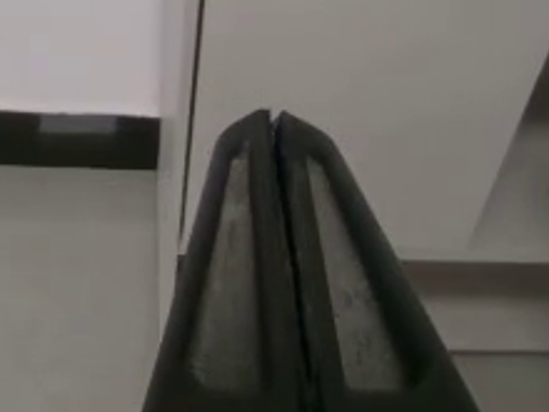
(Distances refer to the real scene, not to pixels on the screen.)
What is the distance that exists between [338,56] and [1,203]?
0.313 meters

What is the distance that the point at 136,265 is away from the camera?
568 mm

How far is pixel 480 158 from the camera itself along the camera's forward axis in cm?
44.8

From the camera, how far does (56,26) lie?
0.551 metres

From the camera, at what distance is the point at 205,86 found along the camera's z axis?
38.6 centimetres

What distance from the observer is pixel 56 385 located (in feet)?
1.628

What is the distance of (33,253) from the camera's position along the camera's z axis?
0.560 meters

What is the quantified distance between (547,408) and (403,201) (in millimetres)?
207

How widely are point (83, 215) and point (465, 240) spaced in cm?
27.5

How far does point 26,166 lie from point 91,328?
155 millimetres

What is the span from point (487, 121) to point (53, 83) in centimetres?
31.5

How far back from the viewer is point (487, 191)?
1.525ft

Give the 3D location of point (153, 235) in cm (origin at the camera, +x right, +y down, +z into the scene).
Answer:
(-9.2, 2.2, 58.9)

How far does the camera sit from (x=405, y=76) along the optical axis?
40.2cm

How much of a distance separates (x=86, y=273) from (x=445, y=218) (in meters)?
0.249

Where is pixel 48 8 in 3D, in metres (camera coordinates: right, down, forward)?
(-0.159, -0.137, 0.542)

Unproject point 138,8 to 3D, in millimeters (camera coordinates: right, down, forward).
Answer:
(-97, -139, 553)

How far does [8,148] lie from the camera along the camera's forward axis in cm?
60.0
